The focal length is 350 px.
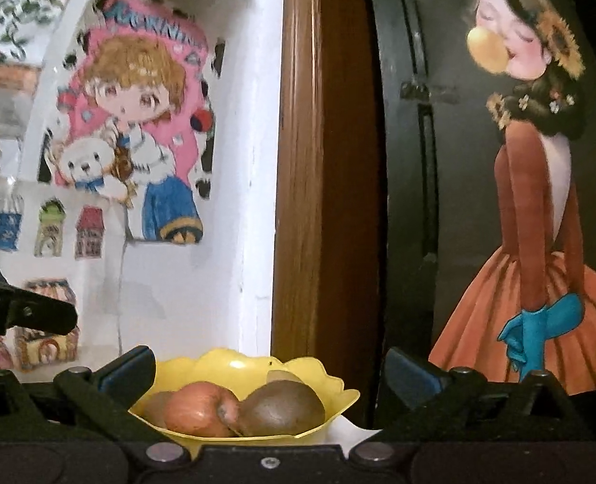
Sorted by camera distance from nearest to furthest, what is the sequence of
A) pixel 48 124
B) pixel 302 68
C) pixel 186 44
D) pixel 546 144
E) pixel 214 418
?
pixel 214 418
pixel 48 124
pixel 186 44
pixel 302 68
pixel 546 144

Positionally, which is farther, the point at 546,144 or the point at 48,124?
the point at 546,144

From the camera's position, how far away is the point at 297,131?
21.61 inches

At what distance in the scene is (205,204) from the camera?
1.745ft

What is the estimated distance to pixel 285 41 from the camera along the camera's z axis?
1.881 ft

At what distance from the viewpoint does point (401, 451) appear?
0.054m

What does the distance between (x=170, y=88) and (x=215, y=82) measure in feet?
0.313

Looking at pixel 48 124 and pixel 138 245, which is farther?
pixel 138 245

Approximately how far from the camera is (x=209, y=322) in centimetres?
53.7

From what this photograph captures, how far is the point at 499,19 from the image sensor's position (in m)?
0.711

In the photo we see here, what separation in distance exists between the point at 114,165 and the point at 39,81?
15.1 cm

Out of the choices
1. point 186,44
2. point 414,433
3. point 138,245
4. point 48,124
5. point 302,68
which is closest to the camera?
point 414,433

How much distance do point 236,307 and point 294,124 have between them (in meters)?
0.314

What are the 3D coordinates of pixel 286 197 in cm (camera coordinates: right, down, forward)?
(-1.7, -6.9, 55.3)

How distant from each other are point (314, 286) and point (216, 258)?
6.28 inches

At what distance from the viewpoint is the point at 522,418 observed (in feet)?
0.193

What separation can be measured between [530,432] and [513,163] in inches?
31.45

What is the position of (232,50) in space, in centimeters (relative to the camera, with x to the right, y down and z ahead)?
(-11.1, -34.4, 57.0)

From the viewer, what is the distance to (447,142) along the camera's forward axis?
701 mm

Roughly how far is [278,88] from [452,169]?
1.282 ft

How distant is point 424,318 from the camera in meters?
0.683

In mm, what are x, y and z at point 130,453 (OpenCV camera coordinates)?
(-29, 37, 49)
